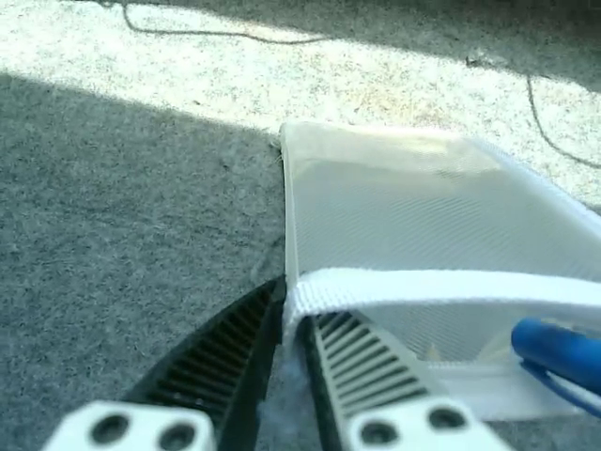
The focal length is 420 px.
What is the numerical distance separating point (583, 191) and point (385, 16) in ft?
0.638

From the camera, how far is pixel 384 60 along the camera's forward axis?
1.051ft

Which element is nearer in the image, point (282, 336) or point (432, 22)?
point (282, 336)

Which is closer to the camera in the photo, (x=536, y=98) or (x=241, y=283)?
(x=241, y=283)

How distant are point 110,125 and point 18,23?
114 mm

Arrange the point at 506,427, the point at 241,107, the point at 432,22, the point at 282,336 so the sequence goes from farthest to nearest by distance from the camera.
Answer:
the point at 432,22 → the point at 241,107 → the point at 506,427 → the point at 282,336

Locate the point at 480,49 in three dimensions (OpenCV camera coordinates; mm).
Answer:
(138, -135, 326)

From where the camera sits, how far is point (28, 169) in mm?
285

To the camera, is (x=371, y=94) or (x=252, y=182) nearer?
(x=252, y=182)

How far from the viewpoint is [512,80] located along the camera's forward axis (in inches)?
12.64

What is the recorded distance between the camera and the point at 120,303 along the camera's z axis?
266 mm

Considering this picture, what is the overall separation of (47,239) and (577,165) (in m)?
0.366

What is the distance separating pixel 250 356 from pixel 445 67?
0.295 metres

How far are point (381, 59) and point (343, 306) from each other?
0.854 feet

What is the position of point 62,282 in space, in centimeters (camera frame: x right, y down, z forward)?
(-14.9, 3.5, 26.8)

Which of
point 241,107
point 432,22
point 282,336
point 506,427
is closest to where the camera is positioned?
point 282,336

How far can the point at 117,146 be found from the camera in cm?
29.2

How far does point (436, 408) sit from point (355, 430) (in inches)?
0.61

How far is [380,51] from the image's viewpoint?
0.322 meters

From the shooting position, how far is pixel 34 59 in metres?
0.306

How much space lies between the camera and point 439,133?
1.004ft

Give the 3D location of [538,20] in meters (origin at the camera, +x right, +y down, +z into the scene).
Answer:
(0.189, -0.163, 0.337)

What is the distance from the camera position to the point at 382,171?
27.8 centimetres
